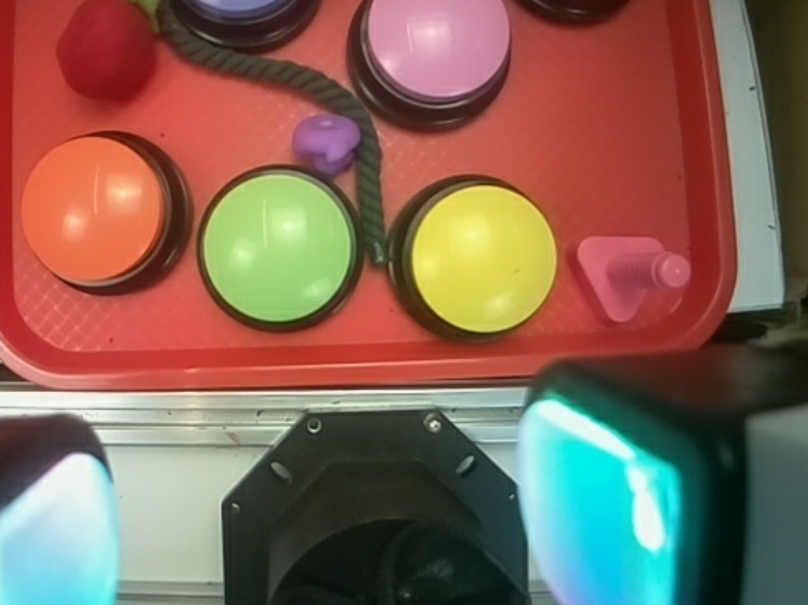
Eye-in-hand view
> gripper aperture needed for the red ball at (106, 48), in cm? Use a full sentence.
Width-wise, the red ball at (106, 48) comes in at 4.4 cm.
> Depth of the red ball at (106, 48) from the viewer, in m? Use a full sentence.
The distance between the lens and the red ball at (106, 48) is 0.252 m.
